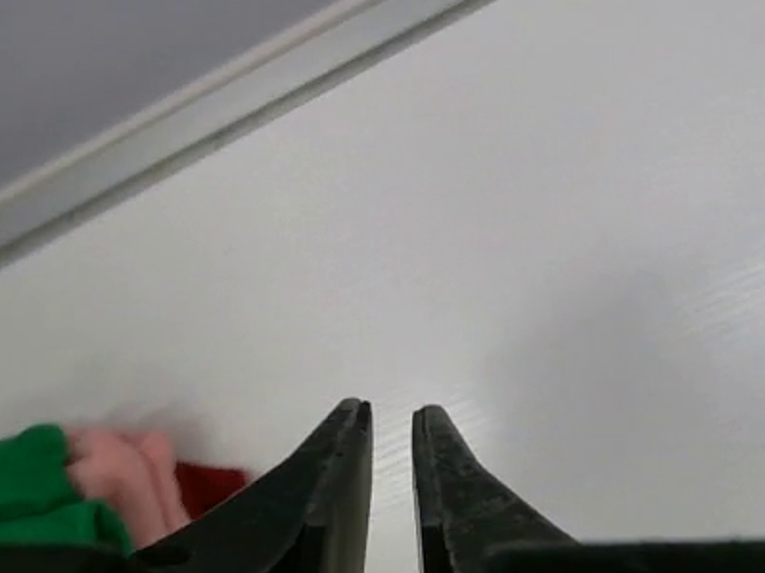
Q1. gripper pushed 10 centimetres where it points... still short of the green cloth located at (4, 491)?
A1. no

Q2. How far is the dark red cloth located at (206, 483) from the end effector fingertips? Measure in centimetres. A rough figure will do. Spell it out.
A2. twenty-three centimetres

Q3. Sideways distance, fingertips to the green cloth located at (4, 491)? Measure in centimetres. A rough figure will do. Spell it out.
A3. left seventeen centimetres

